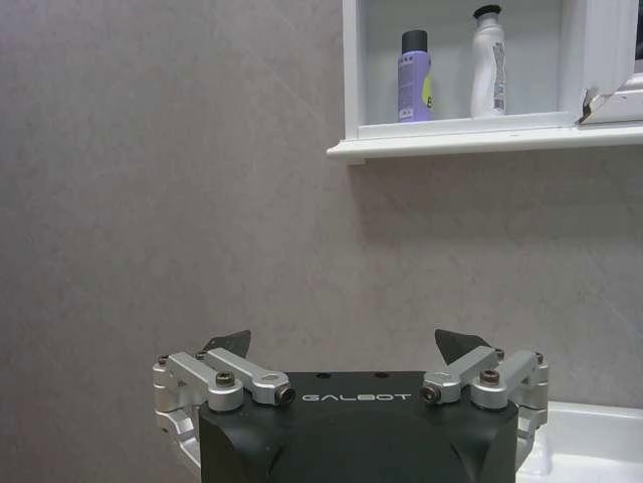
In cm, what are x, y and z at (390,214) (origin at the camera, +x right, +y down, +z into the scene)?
(10.4, -5.0, 61.7)

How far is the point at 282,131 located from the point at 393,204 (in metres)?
0.200

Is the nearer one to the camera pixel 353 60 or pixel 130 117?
pixel 353 60

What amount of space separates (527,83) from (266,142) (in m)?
0.355

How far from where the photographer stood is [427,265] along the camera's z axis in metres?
0.614

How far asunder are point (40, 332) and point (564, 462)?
0.886 metres

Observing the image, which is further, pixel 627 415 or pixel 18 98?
pixel 18 98

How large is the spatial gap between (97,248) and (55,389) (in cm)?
29.7

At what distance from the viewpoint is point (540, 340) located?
58.7 centimetres

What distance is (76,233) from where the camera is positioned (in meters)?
0.670

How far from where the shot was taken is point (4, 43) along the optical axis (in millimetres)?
653

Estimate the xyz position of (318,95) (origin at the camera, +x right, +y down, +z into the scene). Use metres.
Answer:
(-0.006, -0.213, 0.554)

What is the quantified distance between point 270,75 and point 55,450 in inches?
31.29

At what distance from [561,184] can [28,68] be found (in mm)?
853

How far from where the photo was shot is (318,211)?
23.35 inches

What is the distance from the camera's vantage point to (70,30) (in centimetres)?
62.0

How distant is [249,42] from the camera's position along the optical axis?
562mm

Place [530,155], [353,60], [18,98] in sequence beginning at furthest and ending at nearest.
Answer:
[18,98] → [530,155] → [353,60]

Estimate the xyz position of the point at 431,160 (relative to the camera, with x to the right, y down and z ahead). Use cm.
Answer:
(16.1, -12.9, 58.9)

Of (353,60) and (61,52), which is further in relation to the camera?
(61,52)

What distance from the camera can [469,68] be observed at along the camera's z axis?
0.501 metres

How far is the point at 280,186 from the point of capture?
1.941 ft

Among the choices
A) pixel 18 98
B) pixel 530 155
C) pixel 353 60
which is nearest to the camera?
pixel 353 60
